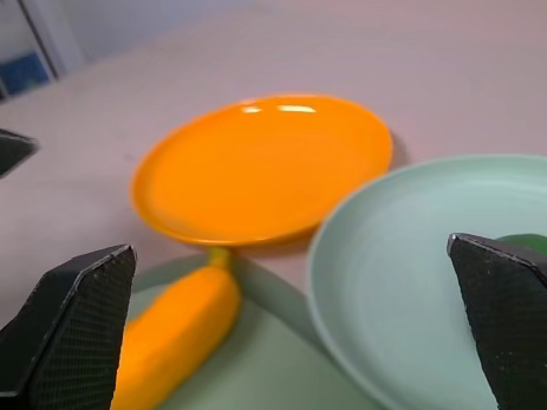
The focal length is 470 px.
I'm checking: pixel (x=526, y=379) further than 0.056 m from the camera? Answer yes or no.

Yes.

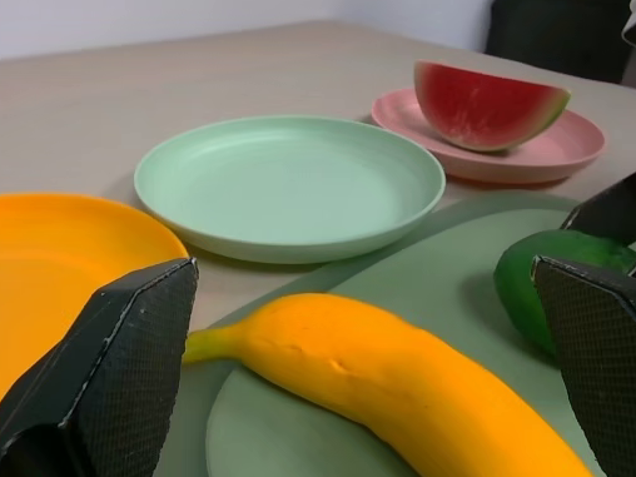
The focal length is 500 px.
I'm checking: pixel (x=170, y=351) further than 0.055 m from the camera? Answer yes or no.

Yes.

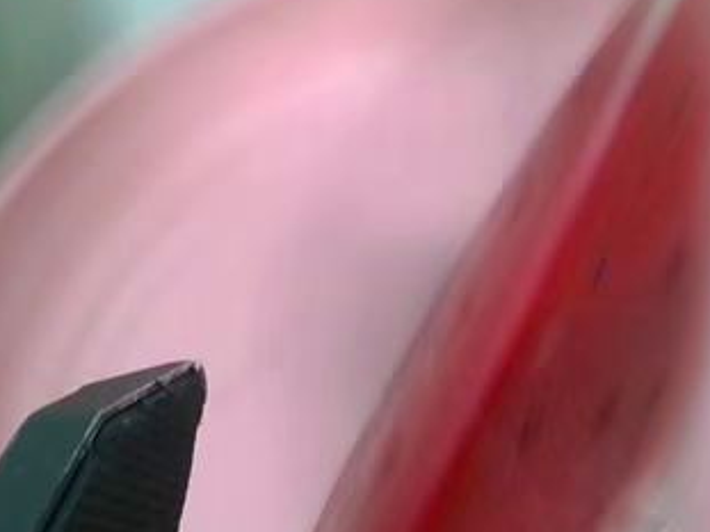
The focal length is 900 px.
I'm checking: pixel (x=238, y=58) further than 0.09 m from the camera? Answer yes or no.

Yes.

